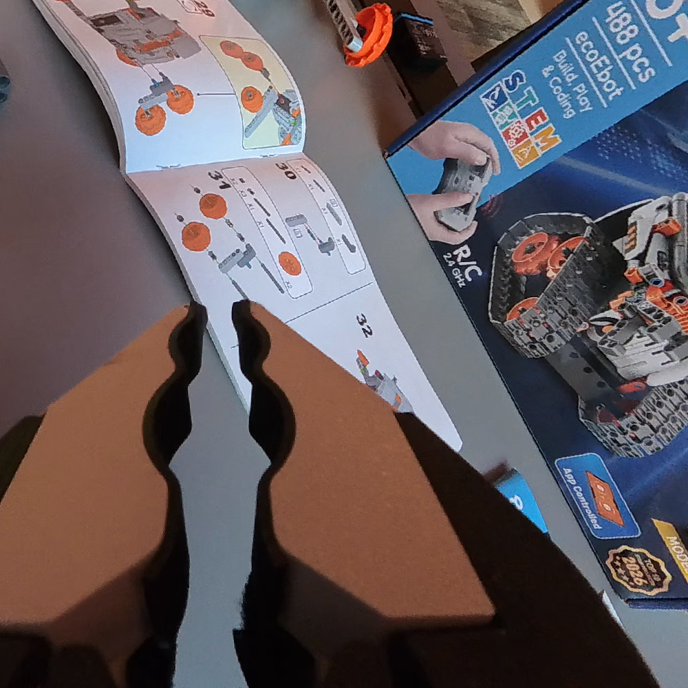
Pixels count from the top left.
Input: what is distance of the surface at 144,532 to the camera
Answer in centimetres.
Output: ~7.0 centimeters
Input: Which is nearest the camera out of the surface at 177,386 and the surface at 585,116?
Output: The surface at 177,386
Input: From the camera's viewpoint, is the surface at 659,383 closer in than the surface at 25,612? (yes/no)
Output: No
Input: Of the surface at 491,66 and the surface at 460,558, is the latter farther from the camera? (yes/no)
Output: No
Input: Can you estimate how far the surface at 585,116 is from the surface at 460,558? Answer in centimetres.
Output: ~30.0 centimeters
